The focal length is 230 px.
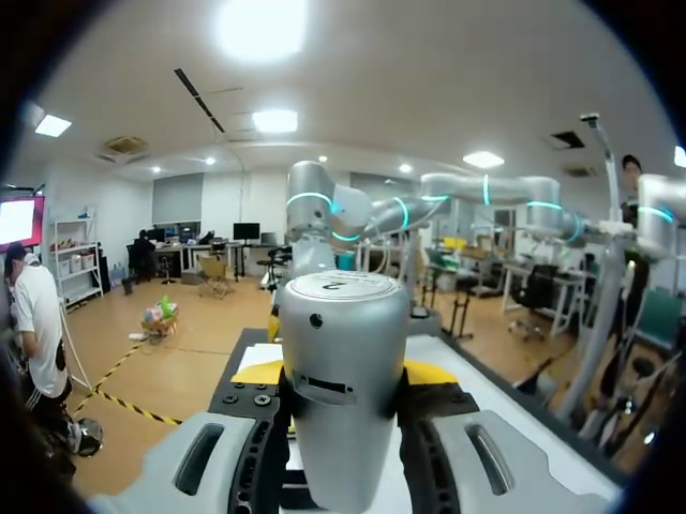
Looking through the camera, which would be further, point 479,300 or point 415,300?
point 479,300

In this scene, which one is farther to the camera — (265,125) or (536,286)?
(265,125)

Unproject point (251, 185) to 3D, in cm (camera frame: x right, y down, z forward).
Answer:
(-221.1, -180.7, 461.9)

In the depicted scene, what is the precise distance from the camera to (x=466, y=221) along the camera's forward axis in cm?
461.8

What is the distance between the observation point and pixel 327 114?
252.8 centimetres

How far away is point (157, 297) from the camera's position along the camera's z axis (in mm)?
2780

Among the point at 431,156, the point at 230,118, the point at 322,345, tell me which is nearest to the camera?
the point at 322,345

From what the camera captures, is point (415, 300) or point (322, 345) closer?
point (322, 345)

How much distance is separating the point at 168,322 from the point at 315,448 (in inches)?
103.24

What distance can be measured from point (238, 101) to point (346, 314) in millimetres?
2968

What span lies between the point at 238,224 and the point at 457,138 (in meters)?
4.359

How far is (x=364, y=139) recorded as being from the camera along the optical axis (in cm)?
342.7

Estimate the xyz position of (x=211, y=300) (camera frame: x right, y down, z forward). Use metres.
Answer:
(-2.118, 0.548, 3.036)

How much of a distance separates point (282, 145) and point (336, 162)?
1406 mm

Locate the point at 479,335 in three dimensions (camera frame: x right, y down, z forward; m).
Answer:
(1.493, 0.807, 2.193)

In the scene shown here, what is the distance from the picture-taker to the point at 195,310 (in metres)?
2.589

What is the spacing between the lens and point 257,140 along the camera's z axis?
3201 mm

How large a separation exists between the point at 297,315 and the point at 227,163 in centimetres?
518.6

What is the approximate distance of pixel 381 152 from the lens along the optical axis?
3.871 meters

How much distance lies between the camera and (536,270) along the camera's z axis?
2.005m

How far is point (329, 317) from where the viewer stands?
0.222 ft

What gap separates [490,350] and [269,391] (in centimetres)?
244.3

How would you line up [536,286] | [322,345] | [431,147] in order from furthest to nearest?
1. [431,147]
2. [536,286]
3. [322,345]
